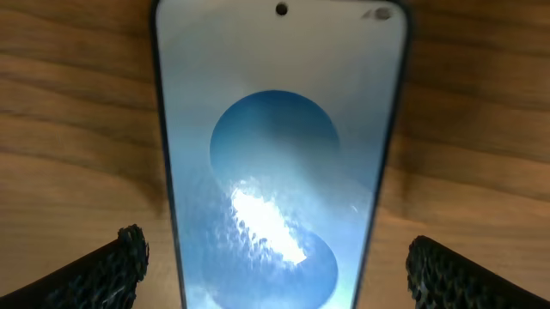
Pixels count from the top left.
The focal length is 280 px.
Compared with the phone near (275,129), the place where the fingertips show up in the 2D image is lower.
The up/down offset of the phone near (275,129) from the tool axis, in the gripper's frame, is 40 mm up.
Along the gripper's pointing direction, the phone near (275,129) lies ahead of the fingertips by 15 mm.
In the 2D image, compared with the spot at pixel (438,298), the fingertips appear higher.
